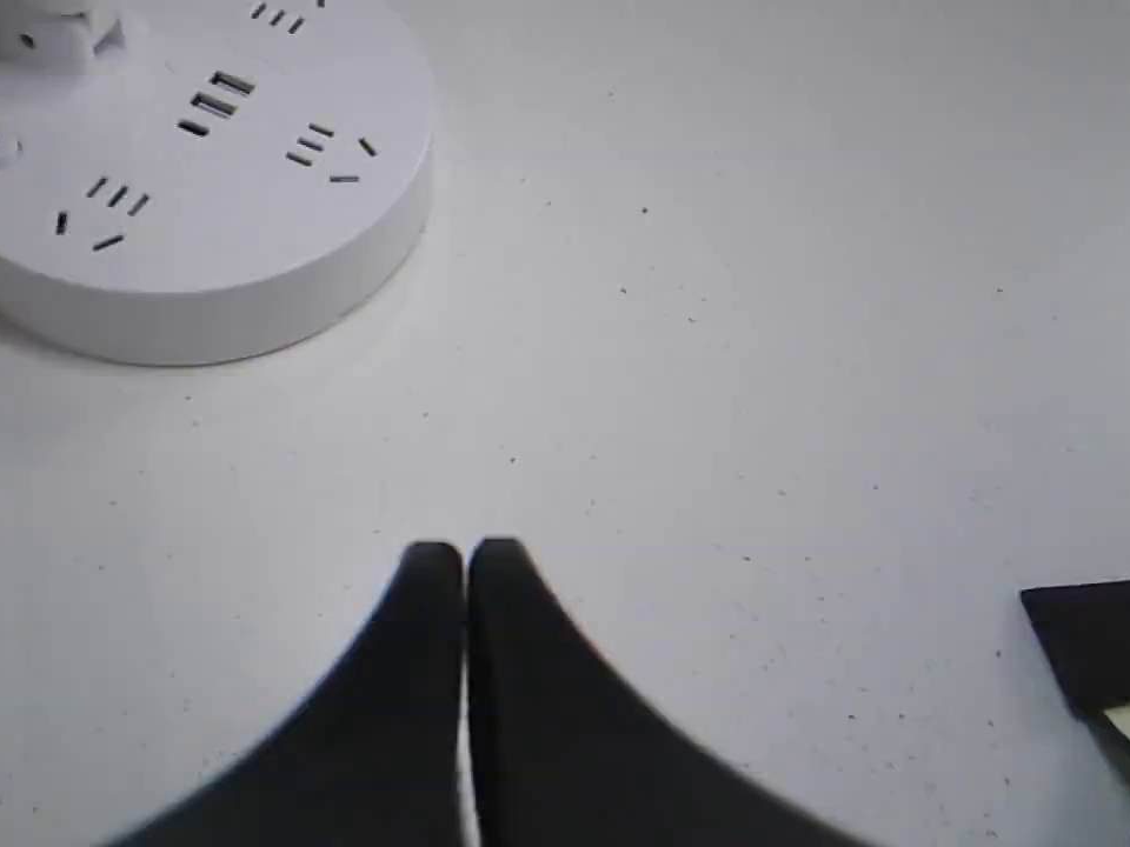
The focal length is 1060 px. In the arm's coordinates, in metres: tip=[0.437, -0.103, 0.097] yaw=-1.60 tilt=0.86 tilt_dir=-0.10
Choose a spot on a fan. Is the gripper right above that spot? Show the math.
Fan: at (1124, 646)
Going straight down, the gripper lands at: (408, 779)
Error right in the image ≈ 0.178 m
Error up in the image ≈ 0.032 m
Image right, in the arm's axes = (cos(yaw), sin(yaw)) = (cos(-1.60), sin(-1.60)) = (-0.029, -1.000)
Image up, in the arm's axes = (-sin(yaw), cos(yaw)) = (1.000, -0.029)
Move = error right × image right + error up × image up = 0.178 × (-0.029, -1.000) + 0.032 × (1.000, -0.029) = (0.027, -0.179) m
New position = tip + move = (0.437, -0.103) + (0.027, -0.179) = (0.464, -0.282) m
Length of the move = √(0.027² + (-0.179)²) = 0.181 m
Lined up (within 0.02 m)? 0.181 ≥ 0.02, so no
